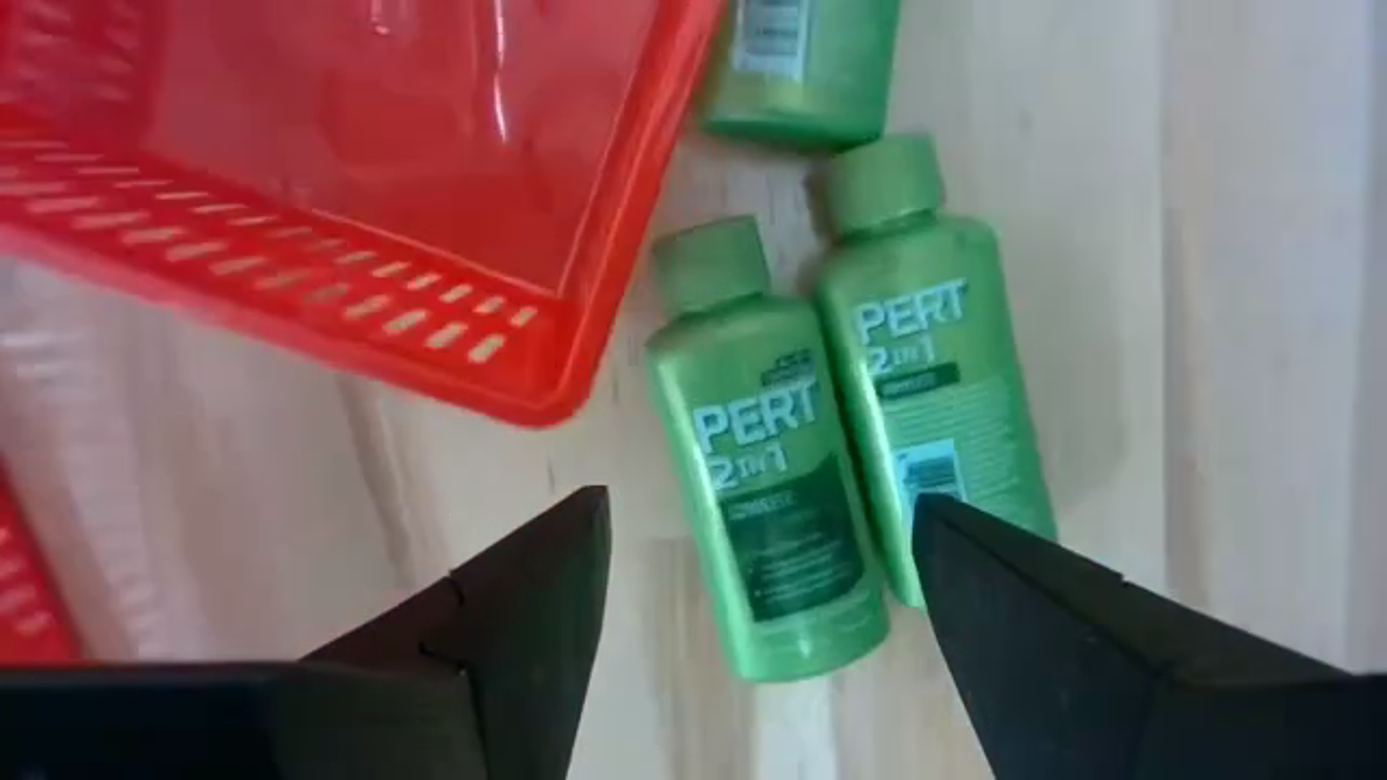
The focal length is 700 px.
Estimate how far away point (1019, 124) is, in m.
0.167
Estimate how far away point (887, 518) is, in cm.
15.5
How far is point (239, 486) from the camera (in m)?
0.168
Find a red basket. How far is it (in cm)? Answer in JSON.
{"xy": [354, 174], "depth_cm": 15.6}
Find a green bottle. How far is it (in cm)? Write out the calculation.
Position in the image: (740, 358)
Opposite edges: (699, 229), (822, 671)
Size in pixels = sqrt((822 - 699)^2 + (671 - 229)^2) = 459 px
Real size ≈ 10.0 cm
Depth = focal length * real size / size in pixels = 700 * 10.0 / 459 = 15.3 cm
